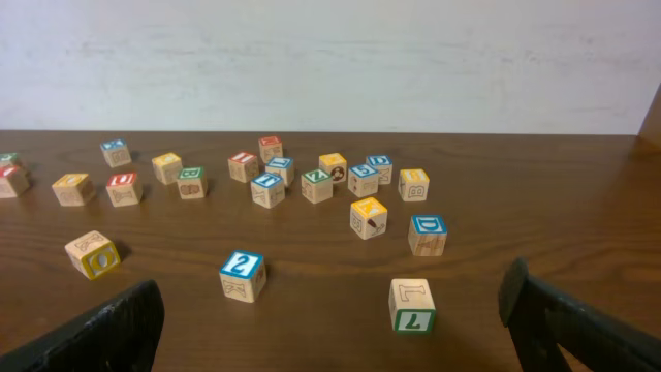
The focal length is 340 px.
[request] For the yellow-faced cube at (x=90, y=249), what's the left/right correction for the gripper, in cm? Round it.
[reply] Left 22 centimeters.
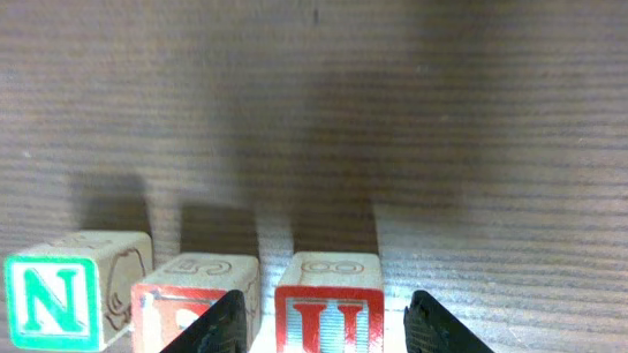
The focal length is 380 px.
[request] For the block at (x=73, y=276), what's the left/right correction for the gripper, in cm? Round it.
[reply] Left 7 centimeters.
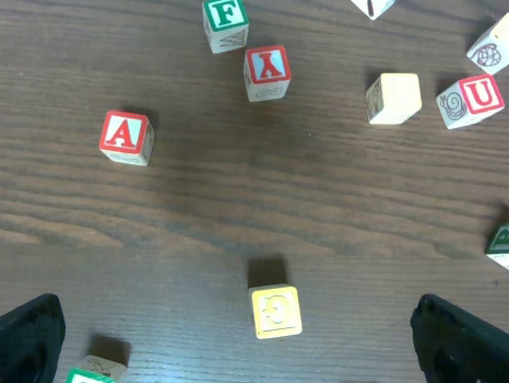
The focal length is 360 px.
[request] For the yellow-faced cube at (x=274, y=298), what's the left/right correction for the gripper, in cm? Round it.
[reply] Right 3 centimeters.
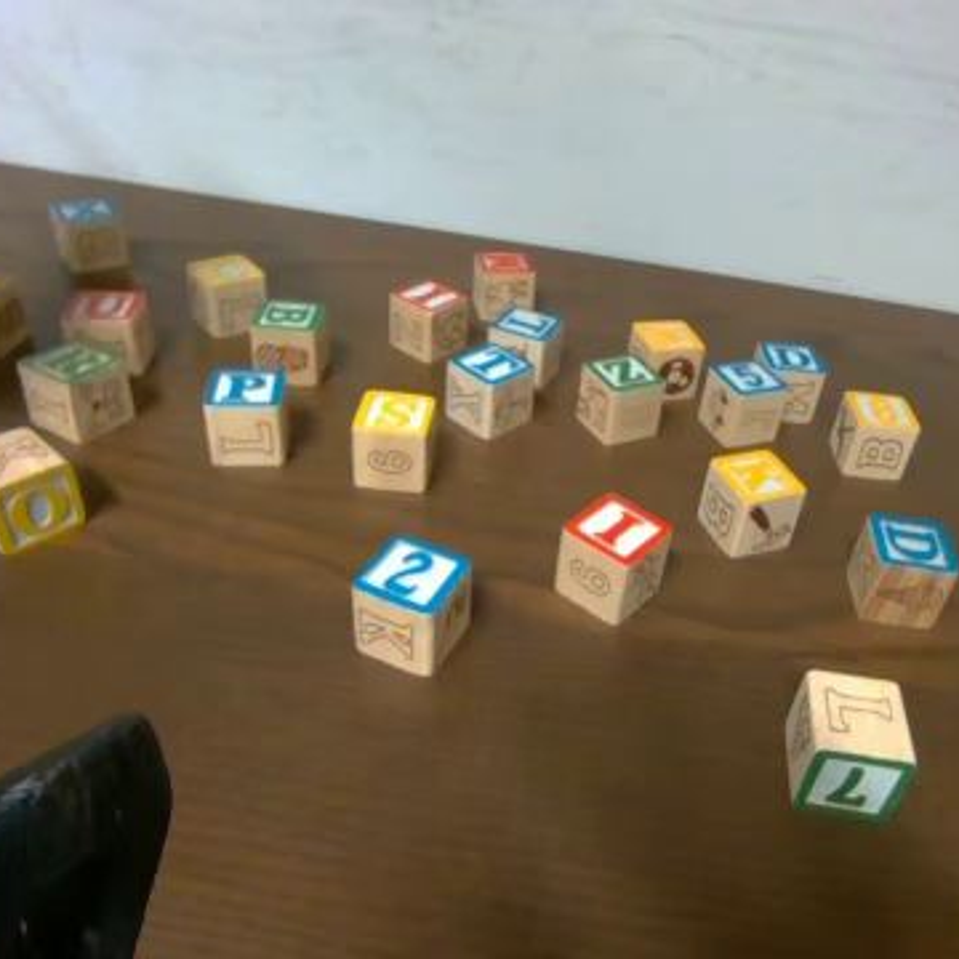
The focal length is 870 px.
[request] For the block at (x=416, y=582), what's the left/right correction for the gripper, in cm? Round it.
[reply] Left 6 centimeters.
